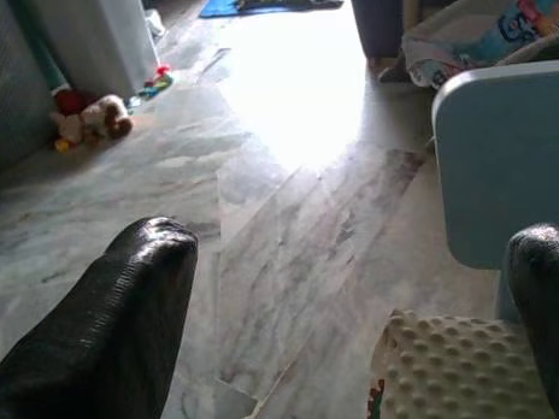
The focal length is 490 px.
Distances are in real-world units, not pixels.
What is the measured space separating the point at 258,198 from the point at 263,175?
0.10 m

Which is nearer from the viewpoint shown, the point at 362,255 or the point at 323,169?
the point at 362,255

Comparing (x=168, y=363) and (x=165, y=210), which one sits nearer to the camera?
(x=168, y=363)

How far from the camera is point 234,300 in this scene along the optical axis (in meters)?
1.08

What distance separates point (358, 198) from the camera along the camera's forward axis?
4.088 ft

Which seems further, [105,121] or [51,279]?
[105,121]

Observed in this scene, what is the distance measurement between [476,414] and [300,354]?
22.92 inches

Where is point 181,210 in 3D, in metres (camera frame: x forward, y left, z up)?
(1.337, 0.258, -0.003)

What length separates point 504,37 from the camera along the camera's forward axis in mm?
1341

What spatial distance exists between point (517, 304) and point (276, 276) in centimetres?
101.8

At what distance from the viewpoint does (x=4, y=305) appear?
1.20 meters

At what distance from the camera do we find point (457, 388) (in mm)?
414

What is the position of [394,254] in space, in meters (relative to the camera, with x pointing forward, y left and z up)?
(1.090, -0.261, -0.102)

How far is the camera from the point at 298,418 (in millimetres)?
863

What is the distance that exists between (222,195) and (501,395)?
1.03 m

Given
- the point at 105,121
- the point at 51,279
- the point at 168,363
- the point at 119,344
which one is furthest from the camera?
the point at 105,121

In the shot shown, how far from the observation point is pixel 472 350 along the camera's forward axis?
1.446ft

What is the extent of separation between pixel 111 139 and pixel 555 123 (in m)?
1.51

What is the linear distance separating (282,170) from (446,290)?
1.924 feet

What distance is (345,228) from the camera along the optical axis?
1.18 meters

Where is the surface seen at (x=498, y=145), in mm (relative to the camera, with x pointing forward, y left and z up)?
(385, -177, 52)

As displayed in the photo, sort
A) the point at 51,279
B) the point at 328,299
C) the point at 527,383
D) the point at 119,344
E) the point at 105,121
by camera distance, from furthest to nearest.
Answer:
the point at 105,121, the point at 51,279, the point at 328,299, the point at 527,383, the point at 119,344

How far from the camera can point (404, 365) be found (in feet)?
1.47
